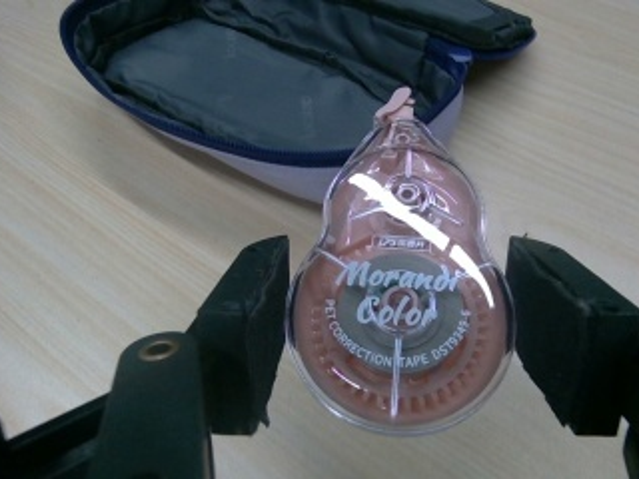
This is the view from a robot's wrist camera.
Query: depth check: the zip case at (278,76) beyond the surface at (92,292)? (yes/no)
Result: Yes
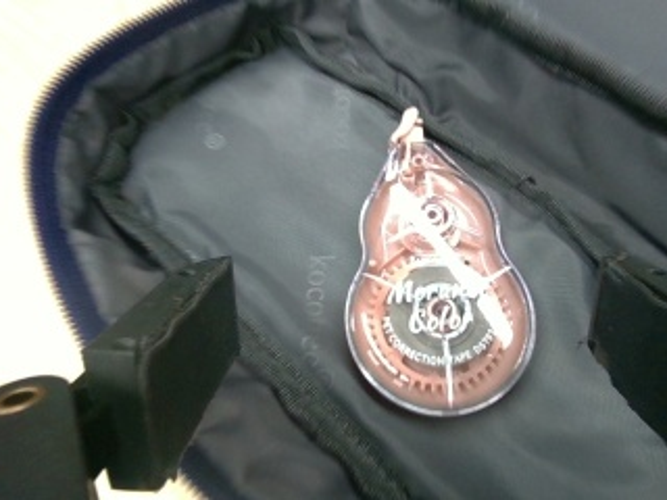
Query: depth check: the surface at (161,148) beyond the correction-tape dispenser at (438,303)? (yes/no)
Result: Yes
